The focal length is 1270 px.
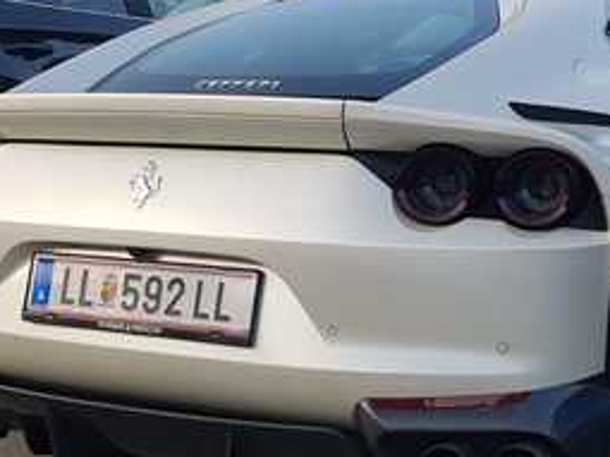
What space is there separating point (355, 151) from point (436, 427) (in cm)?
54

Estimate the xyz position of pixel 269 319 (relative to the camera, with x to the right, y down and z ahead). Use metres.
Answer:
(-0.07, 0.17, 2.44)

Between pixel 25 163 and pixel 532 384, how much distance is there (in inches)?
47.5

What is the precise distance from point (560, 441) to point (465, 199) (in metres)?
0.47

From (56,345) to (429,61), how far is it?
3.22ft

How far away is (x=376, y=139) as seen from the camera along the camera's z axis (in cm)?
240

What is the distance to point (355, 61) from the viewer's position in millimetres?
2765

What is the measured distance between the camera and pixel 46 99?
273cm

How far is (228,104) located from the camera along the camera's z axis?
2510 mm

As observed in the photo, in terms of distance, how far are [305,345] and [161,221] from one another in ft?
1.29

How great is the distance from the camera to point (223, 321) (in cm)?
248

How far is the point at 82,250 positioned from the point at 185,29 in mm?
957

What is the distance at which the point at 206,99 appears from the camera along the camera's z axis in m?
2.54

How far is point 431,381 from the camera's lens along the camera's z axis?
2349mm

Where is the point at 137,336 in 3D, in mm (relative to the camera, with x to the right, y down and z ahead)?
(-334, 215, 2556)

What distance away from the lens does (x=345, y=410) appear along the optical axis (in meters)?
2.40

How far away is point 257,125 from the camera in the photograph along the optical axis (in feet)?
8.16

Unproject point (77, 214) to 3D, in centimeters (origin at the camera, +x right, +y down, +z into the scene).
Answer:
(-47, -3, 264)
